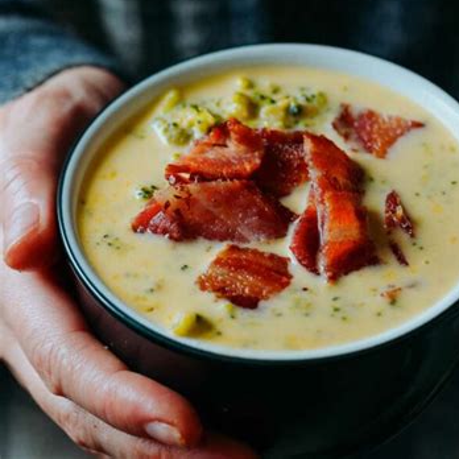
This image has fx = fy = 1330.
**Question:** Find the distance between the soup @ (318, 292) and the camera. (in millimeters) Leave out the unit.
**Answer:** 350

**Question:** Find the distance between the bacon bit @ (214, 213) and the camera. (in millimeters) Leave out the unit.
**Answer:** 364

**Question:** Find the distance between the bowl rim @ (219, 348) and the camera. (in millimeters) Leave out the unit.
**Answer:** 328

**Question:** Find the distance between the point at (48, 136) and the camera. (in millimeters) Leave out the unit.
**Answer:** 420

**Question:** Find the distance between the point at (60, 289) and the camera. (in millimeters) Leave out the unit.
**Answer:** 379

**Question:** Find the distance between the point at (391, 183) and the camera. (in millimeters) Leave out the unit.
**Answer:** 384

